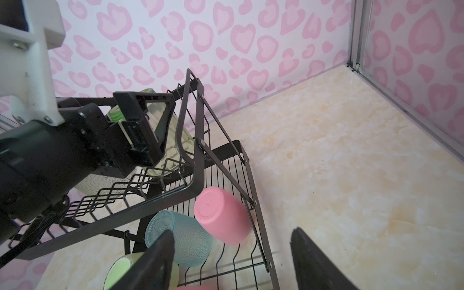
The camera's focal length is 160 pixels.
How far does the arm still need to advance before the fingertips are even with the rack @ (239, 267)? 10.7 cm
Move the end effector until it points at the rack @ (239, 267) — how far in each direction, sideways and vertical? Right 1.8 cm and down 22.8 cm
Lateral shift needed to align the end effector with the frosted teal tumbler @ (192, 239)? Left 6.5 cm
If I wanted my jaws lined up with the pink tumbler @ (220, 210), how far would I slide sideways? Left 1.4 cm
How far forward, along the gripper's axis, is the frosted teal tumbler @ (192, 239) from the tips of the jaws? 12.5 cm
Up or down in my own frame, to aim at the frosted teal tumbler @ (192, 239)? Down
